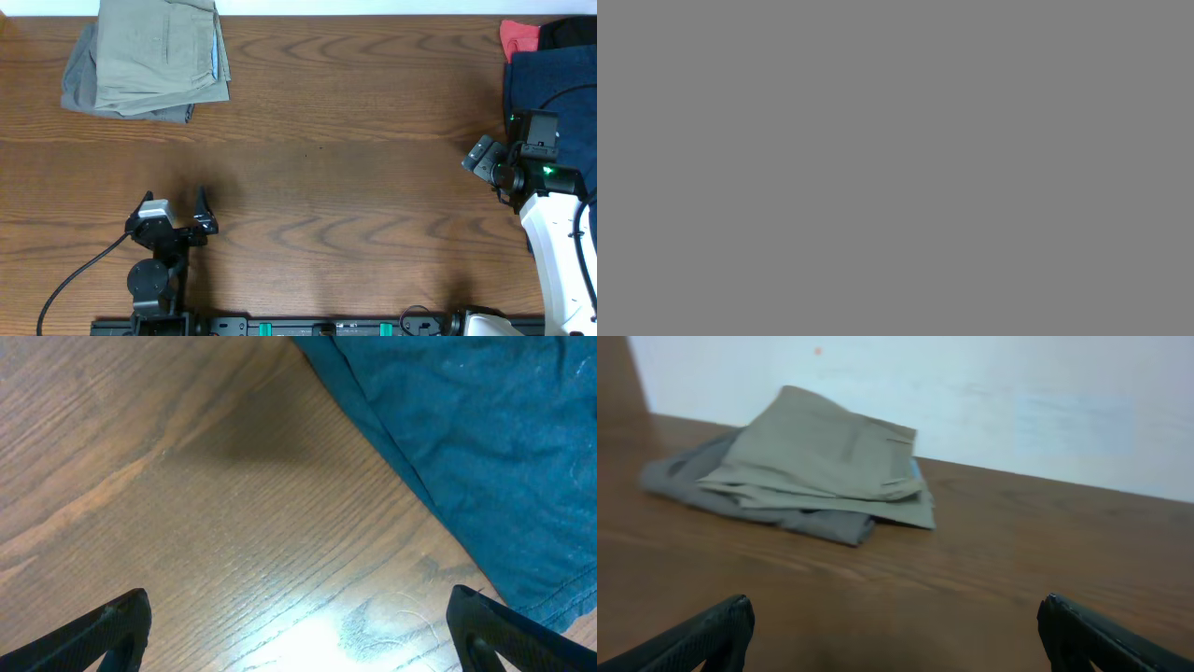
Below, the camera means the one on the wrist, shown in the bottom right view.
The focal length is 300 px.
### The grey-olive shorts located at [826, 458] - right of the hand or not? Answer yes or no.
No.

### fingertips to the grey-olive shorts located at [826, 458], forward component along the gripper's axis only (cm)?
About 37.8 centimeters.

